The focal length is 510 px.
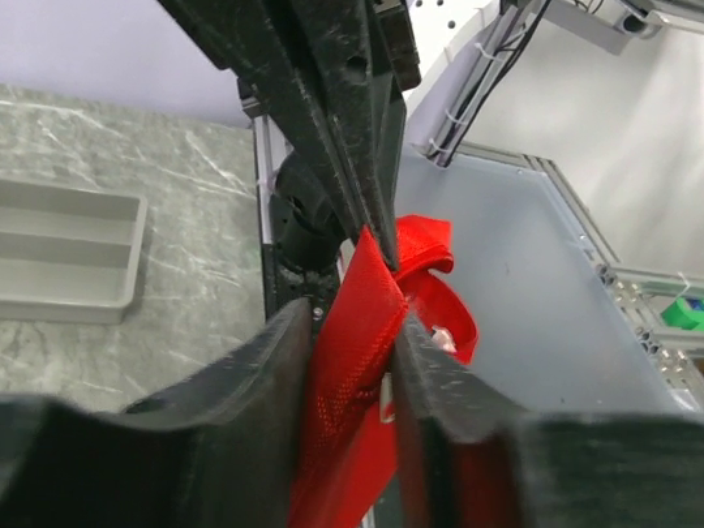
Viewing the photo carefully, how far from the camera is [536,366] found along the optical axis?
0.585 metres

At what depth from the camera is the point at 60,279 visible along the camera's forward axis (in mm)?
459

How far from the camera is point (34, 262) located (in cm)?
46.2

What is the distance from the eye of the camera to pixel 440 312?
9.04 inches

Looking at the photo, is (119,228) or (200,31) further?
(119,228)

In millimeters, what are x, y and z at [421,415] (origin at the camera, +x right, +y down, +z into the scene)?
(10, 22, 75)

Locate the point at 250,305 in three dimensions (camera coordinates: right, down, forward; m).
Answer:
(-0.100, 0.041, 0.511)

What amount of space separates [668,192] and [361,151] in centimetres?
119.1

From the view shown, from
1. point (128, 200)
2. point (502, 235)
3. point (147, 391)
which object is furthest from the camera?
point (502, 235)

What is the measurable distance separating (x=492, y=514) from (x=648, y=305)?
32.04 inches

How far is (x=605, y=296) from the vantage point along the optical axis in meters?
0.731

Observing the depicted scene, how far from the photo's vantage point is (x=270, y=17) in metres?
0.146

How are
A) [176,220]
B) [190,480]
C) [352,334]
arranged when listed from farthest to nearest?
[176,220] → [352,334] → [190,480]

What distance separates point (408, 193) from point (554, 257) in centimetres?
24.1

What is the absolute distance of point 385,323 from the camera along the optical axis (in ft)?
0.410

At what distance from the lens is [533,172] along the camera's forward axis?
0.925 metres

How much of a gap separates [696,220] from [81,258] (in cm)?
132.5

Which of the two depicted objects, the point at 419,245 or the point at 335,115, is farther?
the point at 419,245

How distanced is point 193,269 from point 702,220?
1241 mm

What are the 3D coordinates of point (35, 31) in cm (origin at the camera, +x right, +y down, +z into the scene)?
(-37.9, -27.9, 61.3)

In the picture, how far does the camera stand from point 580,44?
2.681ft

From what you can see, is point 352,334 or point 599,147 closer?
point 352,334

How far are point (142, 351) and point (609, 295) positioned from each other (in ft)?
2.067
